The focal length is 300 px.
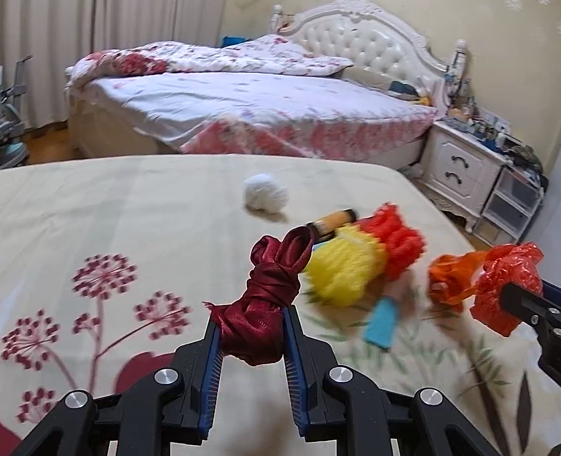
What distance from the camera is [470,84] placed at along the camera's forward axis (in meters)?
1.701

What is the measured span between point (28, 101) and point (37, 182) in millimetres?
2498

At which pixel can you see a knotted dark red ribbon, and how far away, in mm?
(268, 303), 118 mm

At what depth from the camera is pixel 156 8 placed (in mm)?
2103

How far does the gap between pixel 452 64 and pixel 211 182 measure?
7.166ft

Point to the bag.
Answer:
(503, 283)

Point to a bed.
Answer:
(248, 107)

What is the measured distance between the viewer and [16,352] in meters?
0.137

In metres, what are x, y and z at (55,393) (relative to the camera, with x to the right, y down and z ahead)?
(-0.140, 0.104, 0.127)

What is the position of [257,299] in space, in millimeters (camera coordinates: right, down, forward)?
(-9, 29, 119)

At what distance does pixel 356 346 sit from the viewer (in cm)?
20.9

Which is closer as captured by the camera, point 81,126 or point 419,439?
point 419,439

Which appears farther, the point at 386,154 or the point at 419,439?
the point at 386,154

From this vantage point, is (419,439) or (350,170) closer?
(419,439)

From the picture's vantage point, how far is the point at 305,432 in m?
0.064

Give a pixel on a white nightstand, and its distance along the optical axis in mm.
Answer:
(463, 166), 1617 mm

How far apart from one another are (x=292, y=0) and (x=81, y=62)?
7.103 feet

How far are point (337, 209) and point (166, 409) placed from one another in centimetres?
32.7

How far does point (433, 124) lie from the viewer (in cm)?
164.7

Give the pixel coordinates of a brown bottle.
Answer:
(334, 222)

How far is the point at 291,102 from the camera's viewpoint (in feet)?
2.930

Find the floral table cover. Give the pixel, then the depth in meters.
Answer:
(53,234), 0.242 meters

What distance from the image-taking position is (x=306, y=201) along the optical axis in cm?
37.0
